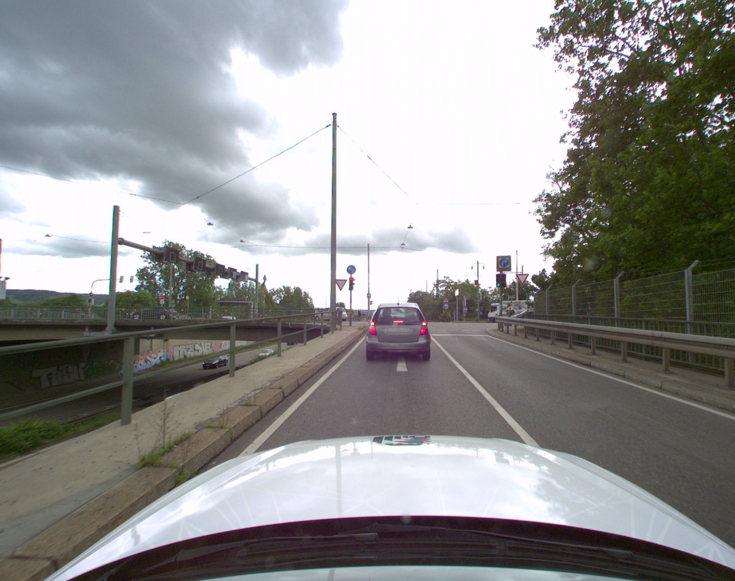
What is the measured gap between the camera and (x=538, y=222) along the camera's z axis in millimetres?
18605

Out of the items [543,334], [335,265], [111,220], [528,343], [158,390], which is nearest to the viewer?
[528,343]

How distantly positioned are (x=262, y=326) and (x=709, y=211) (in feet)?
77.4

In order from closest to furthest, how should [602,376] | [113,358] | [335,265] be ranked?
[602,376] → [335,265] → [113,358]

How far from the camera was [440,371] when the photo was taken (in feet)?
25.3

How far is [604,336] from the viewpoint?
842cm

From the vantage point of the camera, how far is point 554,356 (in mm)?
9859

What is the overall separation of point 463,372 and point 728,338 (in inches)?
191

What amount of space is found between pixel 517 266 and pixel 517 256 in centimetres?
163

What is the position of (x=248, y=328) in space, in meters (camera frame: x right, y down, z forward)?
(-8.32, 2.69, 25.83)

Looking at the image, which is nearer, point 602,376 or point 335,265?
point 602,376

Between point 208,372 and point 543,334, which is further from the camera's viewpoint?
point 208,372

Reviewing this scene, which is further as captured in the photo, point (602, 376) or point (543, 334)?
point (543, 334)

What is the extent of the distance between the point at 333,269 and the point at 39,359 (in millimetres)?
34292

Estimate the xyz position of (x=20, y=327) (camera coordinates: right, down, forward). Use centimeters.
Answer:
(-2447, 265, 2722)

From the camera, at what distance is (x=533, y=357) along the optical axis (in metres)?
9.74

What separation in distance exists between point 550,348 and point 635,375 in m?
4.08

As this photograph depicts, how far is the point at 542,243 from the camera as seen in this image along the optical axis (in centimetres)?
2549

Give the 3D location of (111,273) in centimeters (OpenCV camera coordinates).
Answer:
(-1699, -112, 2529)

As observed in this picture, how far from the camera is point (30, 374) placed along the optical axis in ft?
115

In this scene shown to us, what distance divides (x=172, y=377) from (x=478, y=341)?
4085 cm

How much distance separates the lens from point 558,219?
2064cm

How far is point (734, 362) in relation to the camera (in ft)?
18.8
